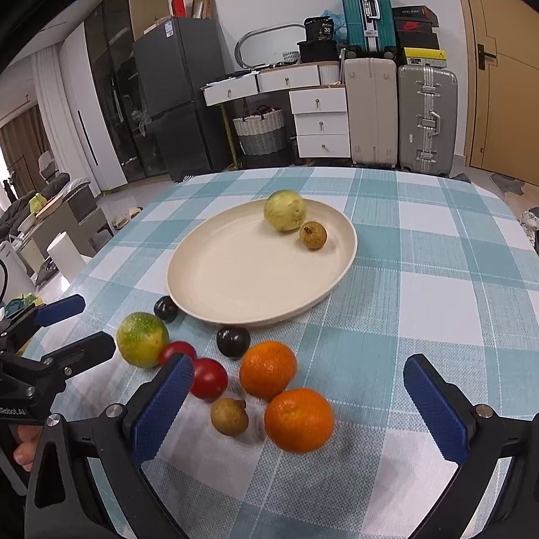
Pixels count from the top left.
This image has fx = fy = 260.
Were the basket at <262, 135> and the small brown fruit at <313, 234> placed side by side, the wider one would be the basket.
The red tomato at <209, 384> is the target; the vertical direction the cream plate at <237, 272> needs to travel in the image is down.
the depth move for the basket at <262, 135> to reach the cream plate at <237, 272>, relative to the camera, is closer
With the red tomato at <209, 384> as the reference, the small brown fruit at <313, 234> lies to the right in the picture.
